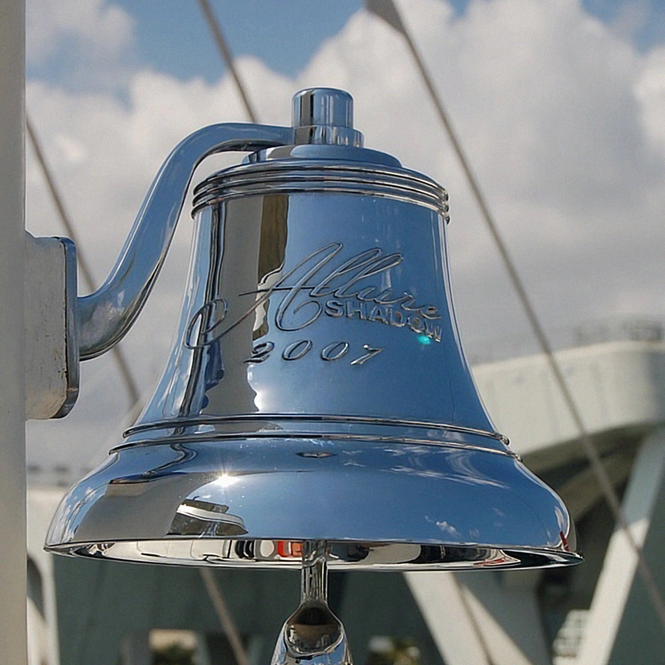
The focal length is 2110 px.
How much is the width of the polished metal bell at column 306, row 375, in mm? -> 214 mm
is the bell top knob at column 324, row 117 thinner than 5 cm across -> Yes
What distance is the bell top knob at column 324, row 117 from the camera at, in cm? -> 99.4 cm
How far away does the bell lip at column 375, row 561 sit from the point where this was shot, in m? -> 1.110 m
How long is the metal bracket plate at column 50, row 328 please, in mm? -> 79 mm
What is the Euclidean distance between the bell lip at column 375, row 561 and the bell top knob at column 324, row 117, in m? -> 0.251 m
